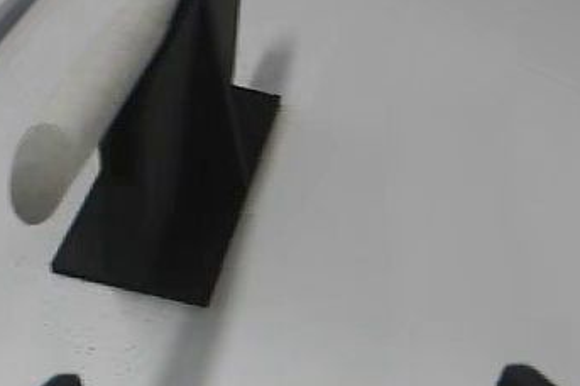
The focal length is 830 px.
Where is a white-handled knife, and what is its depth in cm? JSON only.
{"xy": [92, 90], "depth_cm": 26.8}
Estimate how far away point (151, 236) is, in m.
0.371
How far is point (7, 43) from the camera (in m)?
0.496
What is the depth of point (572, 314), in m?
0.417
